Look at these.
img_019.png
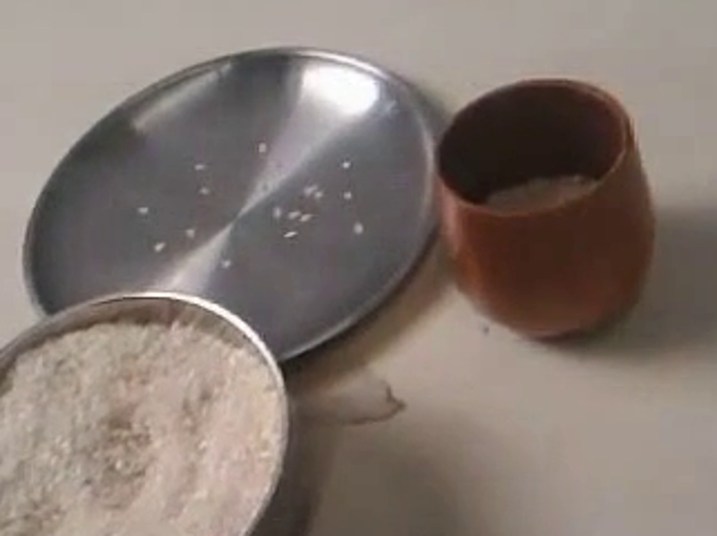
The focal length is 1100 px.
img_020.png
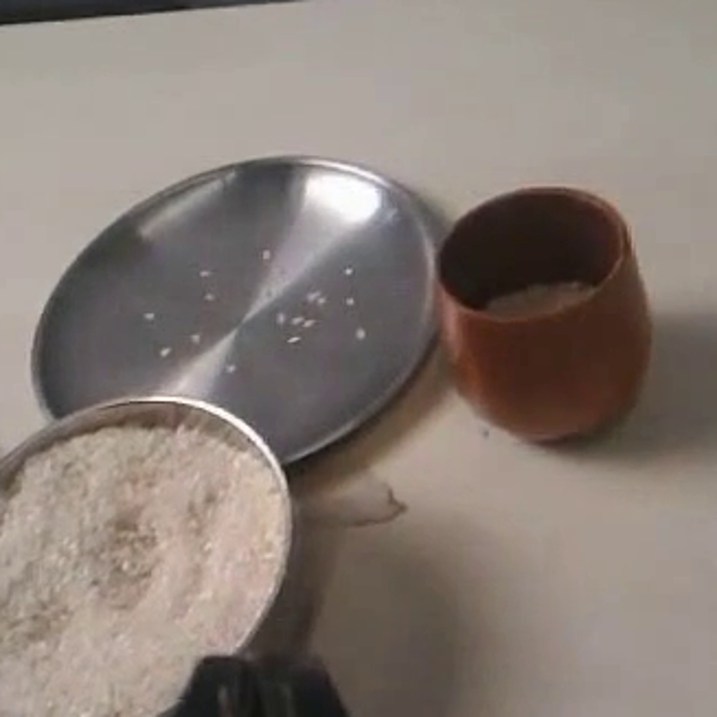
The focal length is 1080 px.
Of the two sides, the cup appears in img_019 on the right.
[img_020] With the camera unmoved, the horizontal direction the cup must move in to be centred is left.
